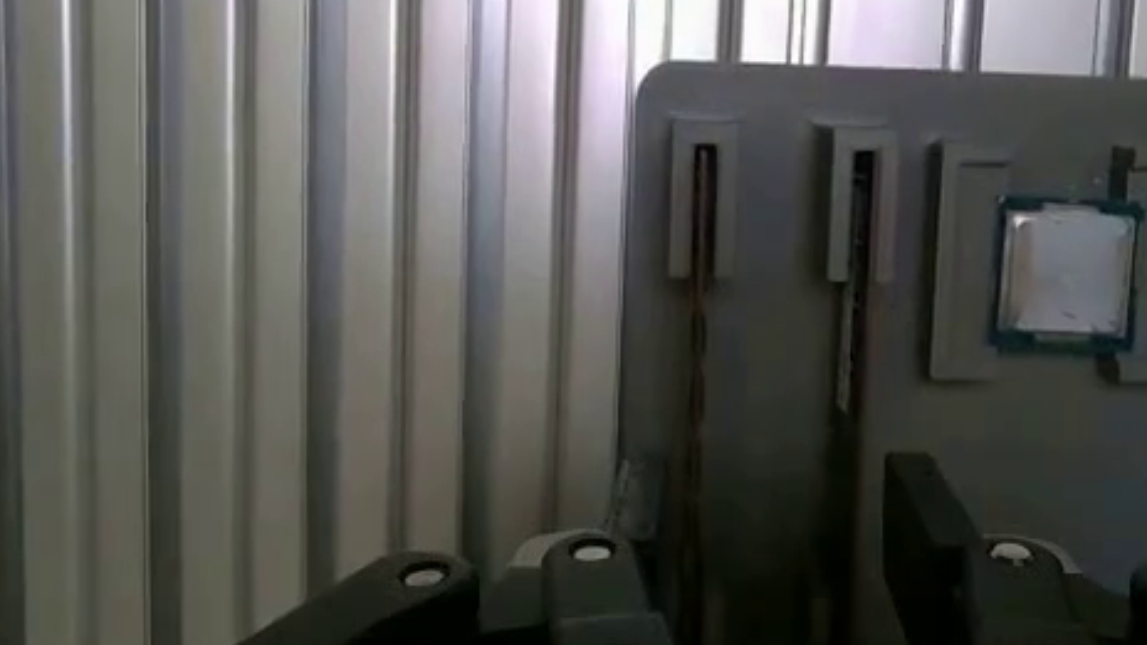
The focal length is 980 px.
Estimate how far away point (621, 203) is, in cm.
24.8
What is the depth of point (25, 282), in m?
0.244
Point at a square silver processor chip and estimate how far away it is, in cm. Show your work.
Location: (1066, 250)
Endpoints: (1062, 342), (1072, 204)
Span in the image = √((1072 − 1062)² + (342 − 204)²) = 138 px
True span ≈ 3.4 cm
Depth = focal length × true span / span in the image = 980 × 3.4 / 138 = 24.1 cm
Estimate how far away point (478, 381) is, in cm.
25.2
